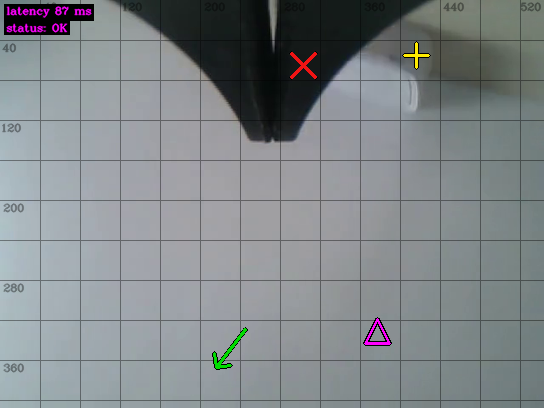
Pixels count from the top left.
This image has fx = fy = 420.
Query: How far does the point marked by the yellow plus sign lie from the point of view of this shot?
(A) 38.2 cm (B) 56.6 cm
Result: B
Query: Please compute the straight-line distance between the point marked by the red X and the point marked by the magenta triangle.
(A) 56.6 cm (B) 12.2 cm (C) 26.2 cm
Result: A
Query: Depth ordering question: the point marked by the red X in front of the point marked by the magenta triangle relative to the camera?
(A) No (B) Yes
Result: B
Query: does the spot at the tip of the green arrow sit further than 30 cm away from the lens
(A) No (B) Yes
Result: B
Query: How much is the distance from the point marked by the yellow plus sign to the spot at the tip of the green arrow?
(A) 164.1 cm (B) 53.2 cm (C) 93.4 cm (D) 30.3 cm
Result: B
